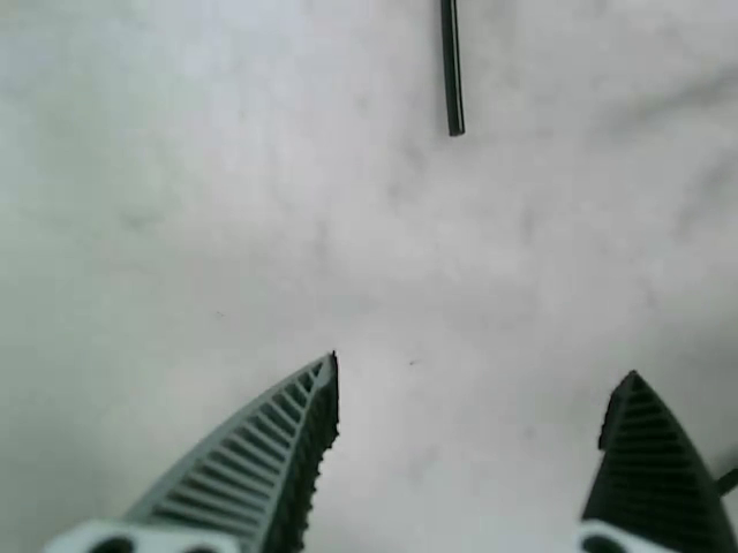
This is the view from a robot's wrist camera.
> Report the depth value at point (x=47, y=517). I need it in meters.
Around 0.169 meters
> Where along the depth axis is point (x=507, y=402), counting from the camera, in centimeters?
Around 14.6 centimeters
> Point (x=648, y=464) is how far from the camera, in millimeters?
Around 90 millimeters
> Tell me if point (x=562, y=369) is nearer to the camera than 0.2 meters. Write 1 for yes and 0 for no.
1
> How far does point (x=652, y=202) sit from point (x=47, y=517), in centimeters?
Around 20.5 centimeters
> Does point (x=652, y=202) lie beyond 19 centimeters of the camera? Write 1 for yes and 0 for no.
0
